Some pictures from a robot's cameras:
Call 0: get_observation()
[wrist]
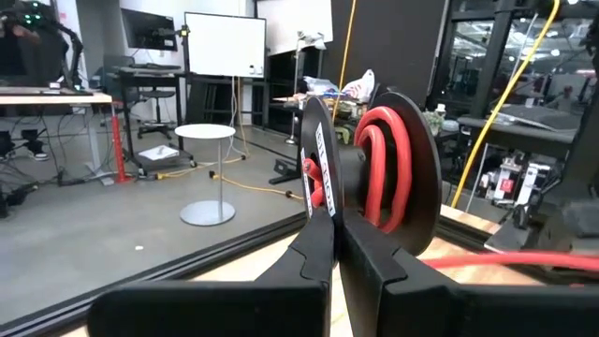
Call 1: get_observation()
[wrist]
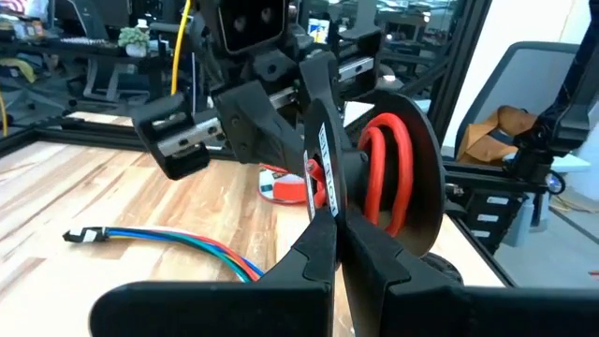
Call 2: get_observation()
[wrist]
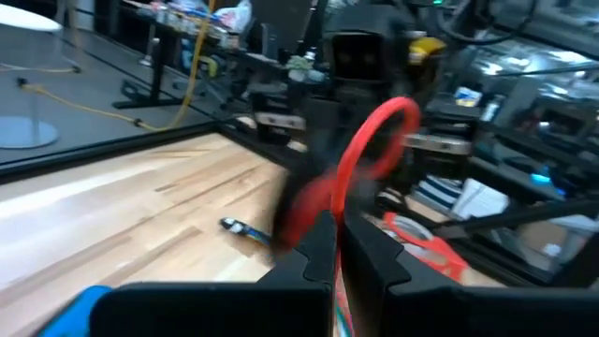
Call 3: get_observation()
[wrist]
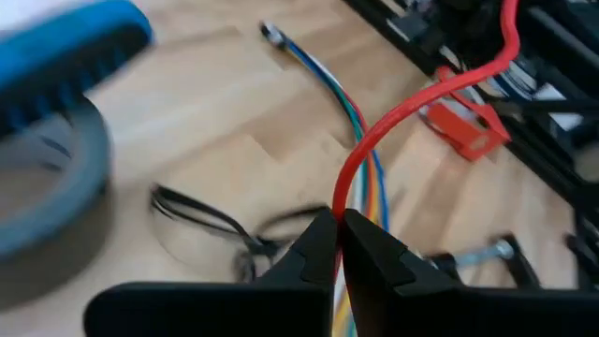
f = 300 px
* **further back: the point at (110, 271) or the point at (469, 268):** The point at (469, 268)
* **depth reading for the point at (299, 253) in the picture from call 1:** 7.2 centimeters
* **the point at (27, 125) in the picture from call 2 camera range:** 185.6 centimeters
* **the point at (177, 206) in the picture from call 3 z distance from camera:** 22.2 centimeters
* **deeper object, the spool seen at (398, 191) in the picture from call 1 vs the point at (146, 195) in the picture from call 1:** The point at (146, 195) in the picture from call 1
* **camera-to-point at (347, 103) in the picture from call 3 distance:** 36.6 centimeters
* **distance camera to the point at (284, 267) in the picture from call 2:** 6.5 centimeters
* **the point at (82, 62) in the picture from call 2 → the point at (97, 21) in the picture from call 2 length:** 129.8 centimeters
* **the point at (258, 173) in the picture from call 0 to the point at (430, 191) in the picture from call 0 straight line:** 328.3 centimeters
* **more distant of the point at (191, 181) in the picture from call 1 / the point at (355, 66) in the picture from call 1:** The point at (191, 181) in the picture from call 1
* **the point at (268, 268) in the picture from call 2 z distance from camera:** 37.9 centimeters
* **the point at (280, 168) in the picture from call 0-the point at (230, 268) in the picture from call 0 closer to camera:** The point at (230, 268) in the picture from call 0
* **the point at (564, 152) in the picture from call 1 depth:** 58.9 centimeters
